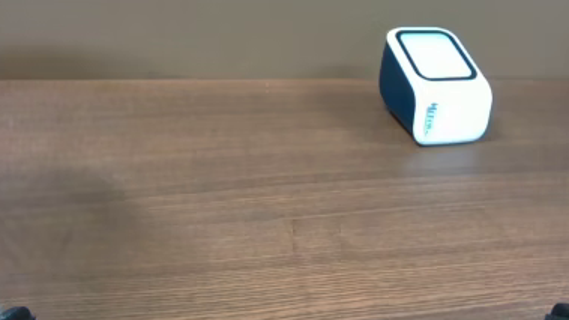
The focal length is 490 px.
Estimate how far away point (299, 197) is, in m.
0.408
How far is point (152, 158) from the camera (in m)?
0.443
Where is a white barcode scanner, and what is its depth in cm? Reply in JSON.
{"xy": [434, 86], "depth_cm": 47.9}
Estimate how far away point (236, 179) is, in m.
0.425
